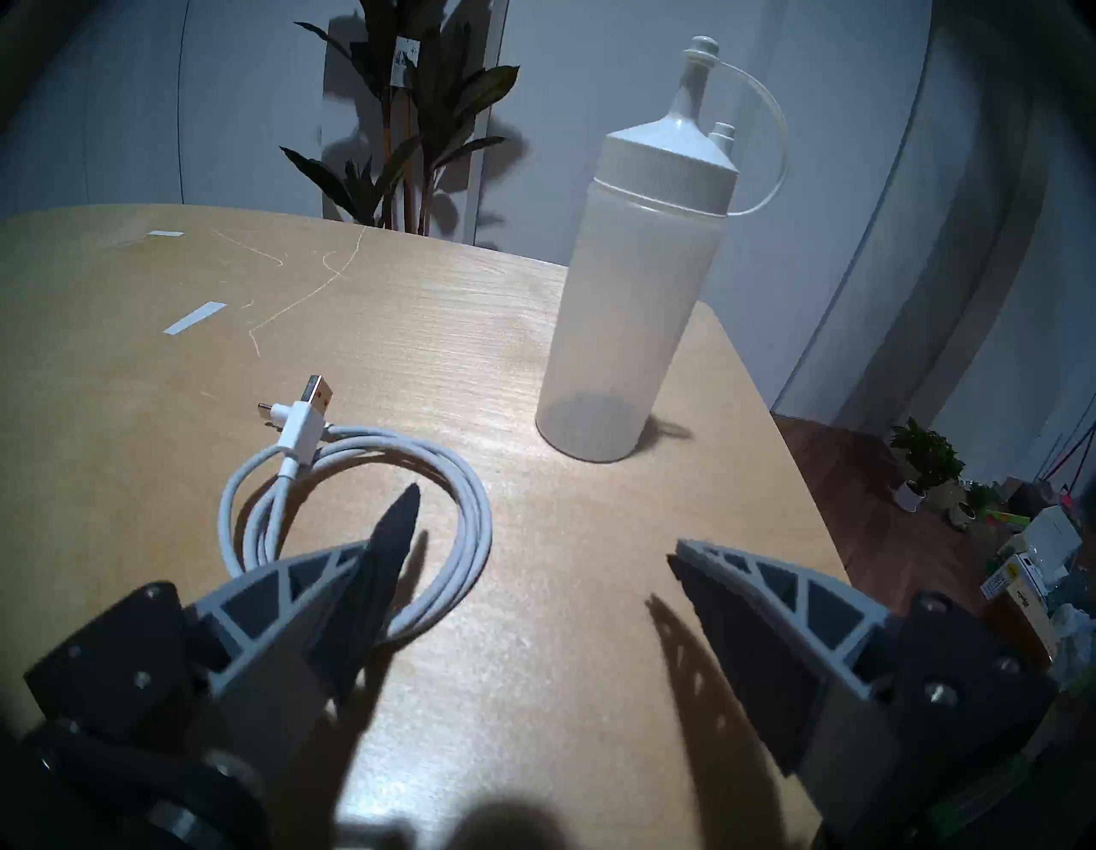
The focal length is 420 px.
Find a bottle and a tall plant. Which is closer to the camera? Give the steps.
Bottle: at (660, 190), depth ~ 12.0 cm
Tall plant: at (451, 98), depth ~ 106.1 cm
Compare the depths: 12.0 < 106.1
Answer: bottle
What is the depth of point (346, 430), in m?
0.165
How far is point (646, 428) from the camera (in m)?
0.217
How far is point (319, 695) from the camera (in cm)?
7.3
